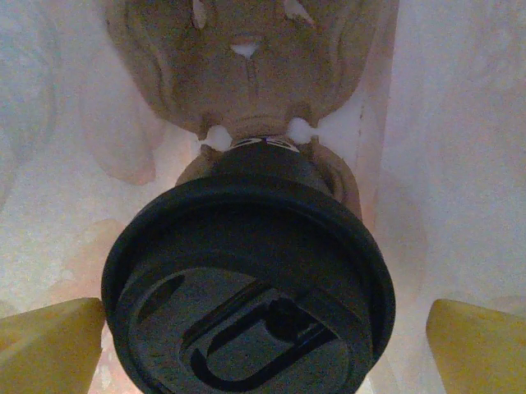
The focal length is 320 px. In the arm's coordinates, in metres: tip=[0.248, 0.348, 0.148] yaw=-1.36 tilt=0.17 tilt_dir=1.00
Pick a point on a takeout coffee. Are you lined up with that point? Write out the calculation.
Takeout coffee: at (246, 278)
Going straight down, the gripper lands at: (267, 315)
Error right in the image ≈ -0.003 m
Error up in the image ≈ 0.022 m
Image right, in the arm's axes = (cos(yaw), sin(yaw)) = (cos(-1.36), sin(-1.36)) = (0.209, -0.978)
Image up, in the arm's axes = (-sin(yaw), cos(yaw)) = (0.978, 0.209)
Move = error right * image right + error up * image up = -0.003 * (0.209, -0.978) + 0.022 * (0.978, 0.209) = (0.021, 0.008) m
New position = tip + move = (0.248, 0.348) + (0.021, 0.008) = (0.269, 0.356) m
Distance to move = sqrt(0.021^2 + 0.008^2) = 0.022 m
Lined up (within 0.02 m)? 0.022 >= 0.02, so no
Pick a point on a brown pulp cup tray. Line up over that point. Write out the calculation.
Brown pulp cup tray: at (246, 65)
Going straight down, the gripper lands at: (267, 315)
Error right in the image ≈ -0.017 m
Error up in the image ≈ 0.071 m
Image right, in the arm's axes = (cos(yaw), sin(yaw)) = (cos(-1.36), sin(-1.36)) = (0.209, -0.978)
Image up, in the arm's axes = (-sin(yaw), cos(yaw)) = (0.978, 0.209)
Move = error right * image right + error up * image up = -0.017 * (0.209, -0.978) + 0.071 * (0.978, 0.209) = (0.066, 0.031) m
New position = tip + move = (0.248, 0.348) + (0.066, 0.031) = (0.314, 0.379) m
Distance to move = sqrt(0.066^2 + 0.031^2) = 0.073 m
Lined up before moving (within 0.02 m)? 0.073 >= 0.02, so no
